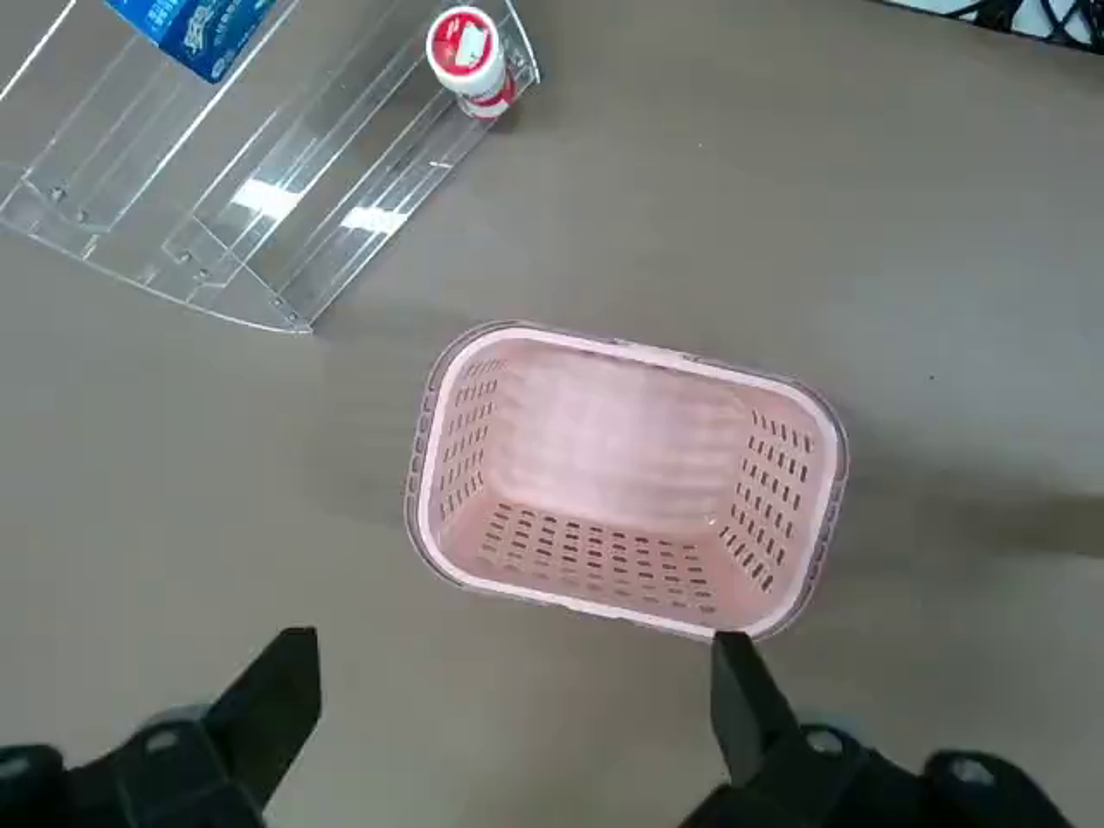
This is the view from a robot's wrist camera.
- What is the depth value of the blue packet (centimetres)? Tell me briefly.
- 38.0 centimetres, roughly.
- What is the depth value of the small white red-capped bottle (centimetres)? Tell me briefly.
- 48.1 centimetres, roughly.
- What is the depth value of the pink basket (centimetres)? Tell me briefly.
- 64.6 centimetres, roughly.
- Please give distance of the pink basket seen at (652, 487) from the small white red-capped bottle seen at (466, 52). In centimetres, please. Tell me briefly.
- 40.1 centimetres
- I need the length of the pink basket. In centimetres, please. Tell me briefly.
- I'd guess 29.7 centimetres.
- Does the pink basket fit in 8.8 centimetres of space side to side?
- No.
